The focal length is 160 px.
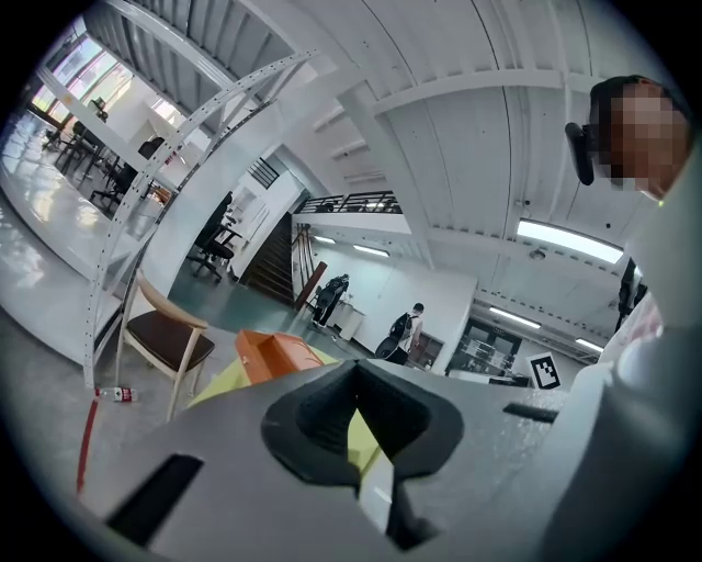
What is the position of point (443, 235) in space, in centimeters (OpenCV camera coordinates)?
(150.9, -72.9, 251.5)

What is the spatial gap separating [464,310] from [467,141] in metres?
2.929

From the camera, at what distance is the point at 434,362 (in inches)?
109.73

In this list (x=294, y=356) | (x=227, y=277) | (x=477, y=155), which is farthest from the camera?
(x=227, y=277)

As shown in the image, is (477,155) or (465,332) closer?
(477,155)

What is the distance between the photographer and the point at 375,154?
1.681 meters

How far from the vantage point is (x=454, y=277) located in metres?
3.330

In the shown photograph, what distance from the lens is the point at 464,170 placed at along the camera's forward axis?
4.831ft

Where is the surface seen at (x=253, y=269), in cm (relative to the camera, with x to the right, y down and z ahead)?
(-185.5, -17.9, 282.2)

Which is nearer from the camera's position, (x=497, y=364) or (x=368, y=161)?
(x=497, y=364)

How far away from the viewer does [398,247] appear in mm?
4024

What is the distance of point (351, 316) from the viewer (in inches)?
153.63

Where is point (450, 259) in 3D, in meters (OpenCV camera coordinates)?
(2.072, -0.416, 3.227)

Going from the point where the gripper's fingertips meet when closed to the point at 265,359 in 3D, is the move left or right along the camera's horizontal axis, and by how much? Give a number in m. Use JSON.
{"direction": "left", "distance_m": 0.296}

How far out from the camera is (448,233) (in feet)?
8.102

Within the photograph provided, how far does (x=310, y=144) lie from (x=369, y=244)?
5453 millimetres

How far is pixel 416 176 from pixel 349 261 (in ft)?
10.824

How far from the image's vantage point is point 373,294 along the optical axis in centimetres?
413.3

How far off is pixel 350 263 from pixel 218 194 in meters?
4.213

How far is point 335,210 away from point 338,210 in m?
0.301

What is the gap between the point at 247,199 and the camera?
5.074m

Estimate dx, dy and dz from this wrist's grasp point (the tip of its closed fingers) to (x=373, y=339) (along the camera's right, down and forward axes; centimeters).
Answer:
(45.6, 133.6, 352.3)

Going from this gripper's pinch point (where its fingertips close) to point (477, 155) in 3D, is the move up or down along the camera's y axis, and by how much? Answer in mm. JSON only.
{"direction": "up", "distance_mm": 1325}

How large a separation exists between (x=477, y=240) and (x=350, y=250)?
142.51 inches

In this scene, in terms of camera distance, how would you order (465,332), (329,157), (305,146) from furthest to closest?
1. (329,157)
2. (305,146)
3. (465,332)

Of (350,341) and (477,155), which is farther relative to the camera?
(350,341)

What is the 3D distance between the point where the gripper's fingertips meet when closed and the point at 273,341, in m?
0.557
